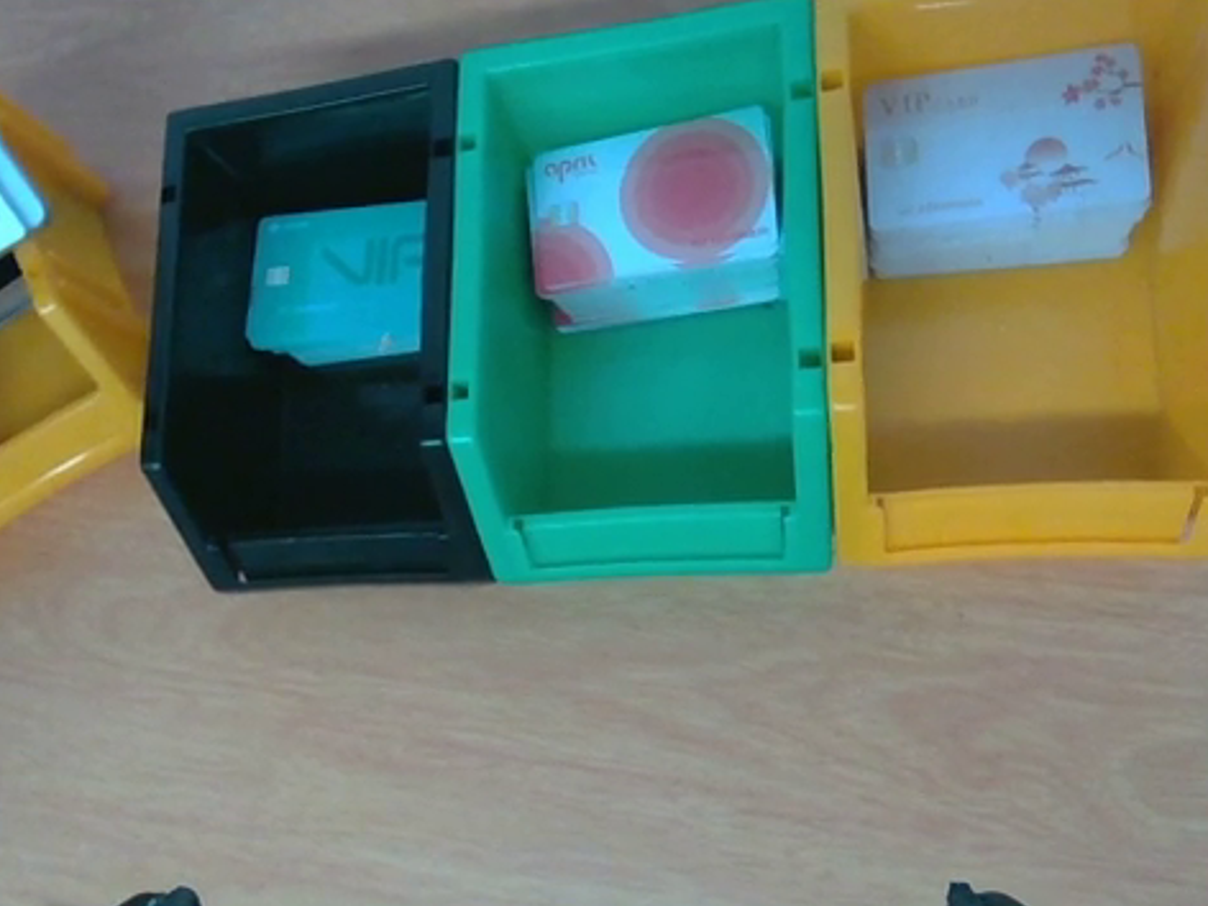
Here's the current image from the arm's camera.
Please estimate the real-world length of the black bin at 295,474, taking its longest visible dimension. In inches, please.
Answer:
End to end, the black bin at 295,474 spans about 7.2 inches.
Pick the farther one: the black bin at 295,474 or the yellow bin at 1078,405.
Answer:
Ranking the black bin at 295,474 and the yellow bin at 1078,405 by depth, the farther comes out as the black bin.
